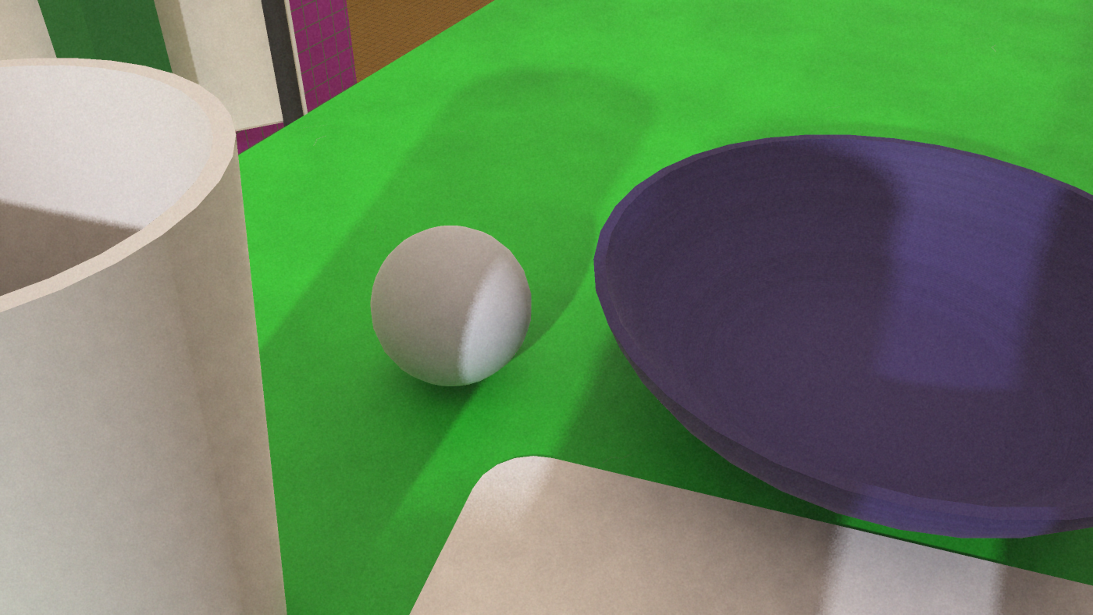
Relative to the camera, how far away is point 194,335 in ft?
0.390

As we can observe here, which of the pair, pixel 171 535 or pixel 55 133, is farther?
pixel 55 133

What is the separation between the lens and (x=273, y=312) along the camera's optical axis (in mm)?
279

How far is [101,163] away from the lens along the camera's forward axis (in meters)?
0.154

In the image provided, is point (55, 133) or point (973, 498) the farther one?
point (973, 498)

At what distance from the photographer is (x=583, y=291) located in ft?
0.944

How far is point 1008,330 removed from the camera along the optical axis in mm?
261

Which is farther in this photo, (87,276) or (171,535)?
(171,535)

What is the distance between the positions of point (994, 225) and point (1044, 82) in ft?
0.609

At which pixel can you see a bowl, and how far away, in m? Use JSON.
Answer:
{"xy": [869, 326], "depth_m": 0.266}

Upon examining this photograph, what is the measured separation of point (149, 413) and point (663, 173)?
0.596 ft

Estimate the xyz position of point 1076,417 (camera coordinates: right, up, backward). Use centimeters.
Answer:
(13.3, -2.8, -23.1)

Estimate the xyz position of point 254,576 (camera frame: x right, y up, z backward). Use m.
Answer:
(-0.050, -0.046, -0.157)

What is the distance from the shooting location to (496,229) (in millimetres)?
317

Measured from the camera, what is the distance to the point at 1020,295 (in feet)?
0.867

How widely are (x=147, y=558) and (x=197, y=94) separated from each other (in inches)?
2.66

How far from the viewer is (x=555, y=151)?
36.2 centimetres

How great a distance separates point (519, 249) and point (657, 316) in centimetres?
7.2
